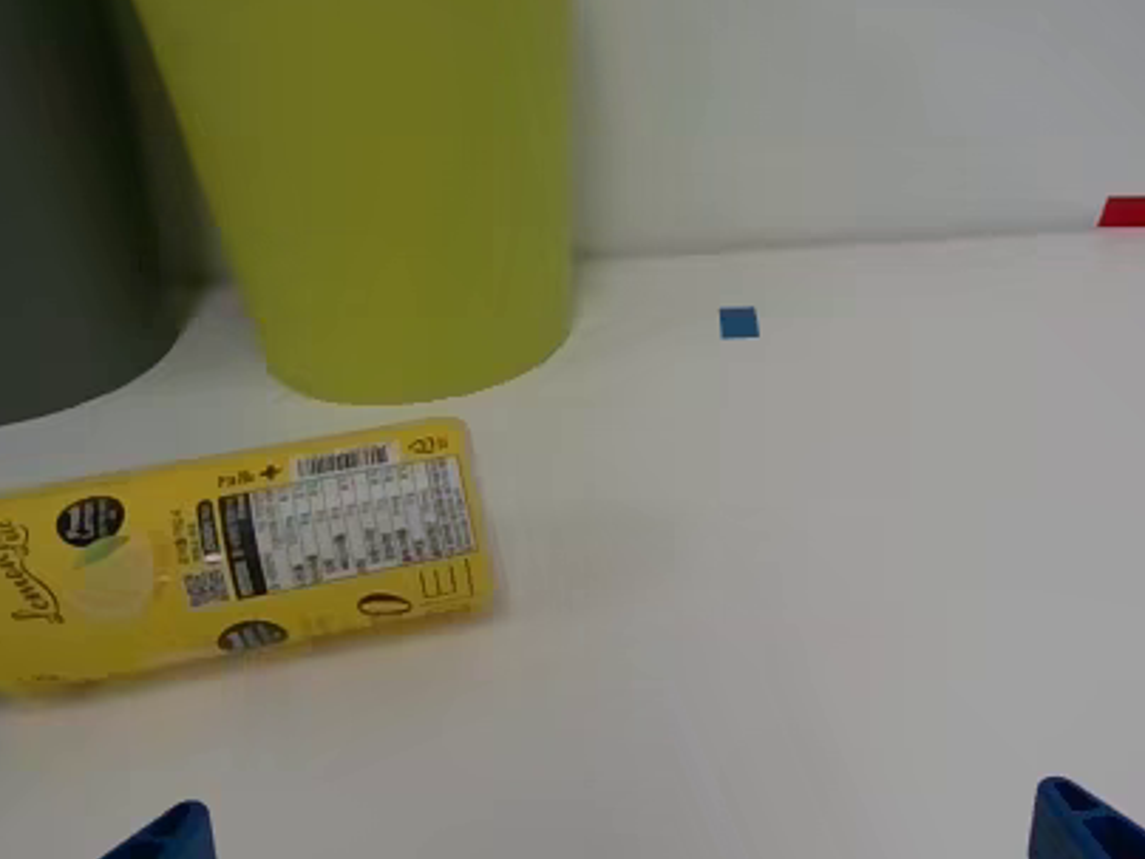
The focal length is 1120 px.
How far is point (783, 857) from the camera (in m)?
0.284
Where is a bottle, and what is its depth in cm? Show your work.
Position in the image: (222, 551)
Edges: (193, 462), (227, 649)
Span in pixels = √((227 − 193)² + (649 − 462)²) = 190 px
Actual span ≈ 5.9 cm
Distance = focal length × actual span ÷ span in pixels = 1120 × 5.9 ÷ 190 = 34.8 cm
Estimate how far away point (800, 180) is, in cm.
63.6
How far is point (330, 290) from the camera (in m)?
0.478
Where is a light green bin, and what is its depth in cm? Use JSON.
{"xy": [358, 100], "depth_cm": 42.7}
